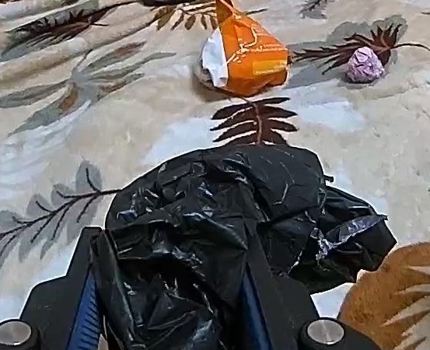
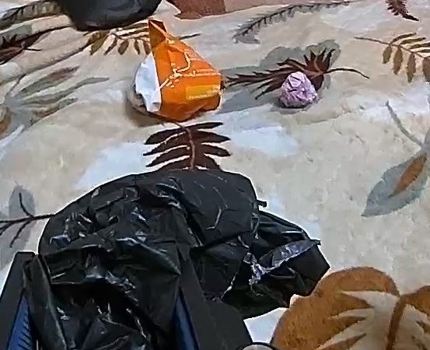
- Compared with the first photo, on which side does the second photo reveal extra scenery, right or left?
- right
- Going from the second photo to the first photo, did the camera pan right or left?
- left
